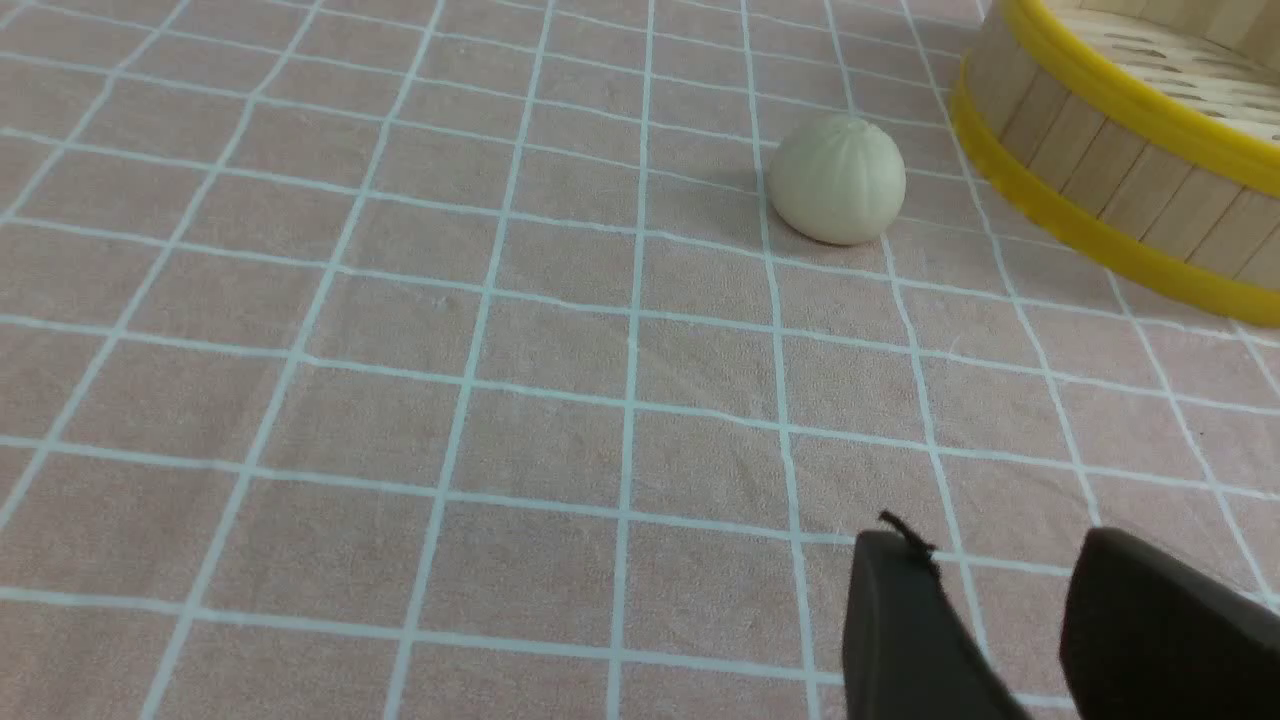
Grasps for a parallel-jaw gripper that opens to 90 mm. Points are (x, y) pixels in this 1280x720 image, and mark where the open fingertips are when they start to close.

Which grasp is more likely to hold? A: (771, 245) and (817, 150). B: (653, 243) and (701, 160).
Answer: A

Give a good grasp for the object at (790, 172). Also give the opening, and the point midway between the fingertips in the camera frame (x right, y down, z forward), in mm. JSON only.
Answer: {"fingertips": [[731, 169], [926, 237]], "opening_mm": 78, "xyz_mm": [70, -64, 344]}

